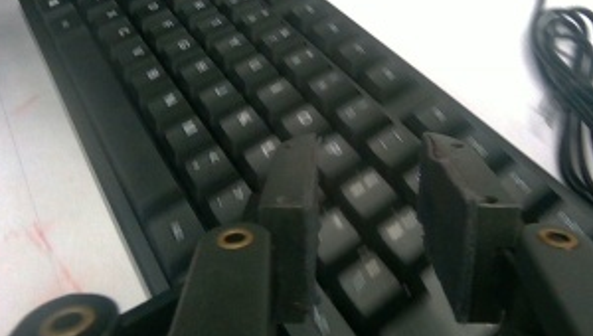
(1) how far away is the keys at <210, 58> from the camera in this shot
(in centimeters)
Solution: About 19.7 centimeters.
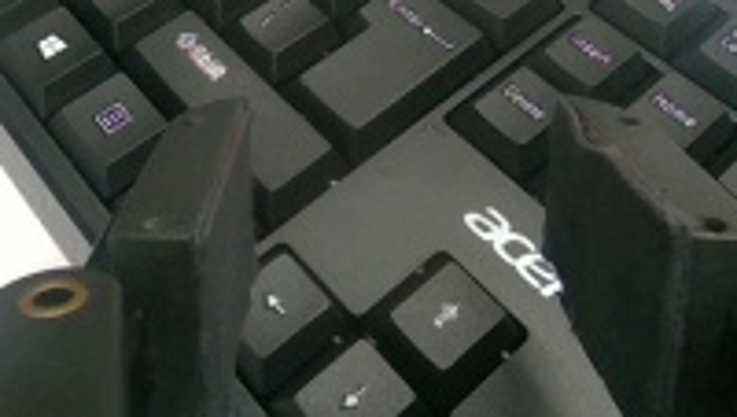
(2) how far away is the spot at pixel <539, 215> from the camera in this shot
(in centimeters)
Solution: About 13.8 centimeters.
